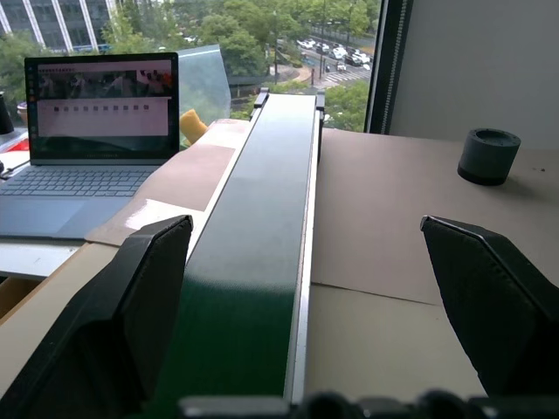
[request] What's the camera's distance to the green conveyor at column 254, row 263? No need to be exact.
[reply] Approximately 24 cm
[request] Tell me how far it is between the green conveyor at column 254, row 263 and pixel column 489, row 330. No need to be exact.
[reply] Approximately 18 cm
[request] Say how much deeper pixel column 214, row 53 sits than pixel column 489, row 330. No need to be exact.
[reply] Approximately 76 cm
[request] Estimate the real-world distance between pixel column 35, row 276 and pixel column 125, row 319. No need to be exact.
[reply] Approximately 46 cm
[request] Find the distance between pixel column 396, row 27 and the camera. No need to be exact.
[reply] Approximately 75 cm
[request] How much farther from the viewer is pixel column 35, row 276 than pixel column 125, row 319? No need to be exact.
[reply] Approximately 36 cm
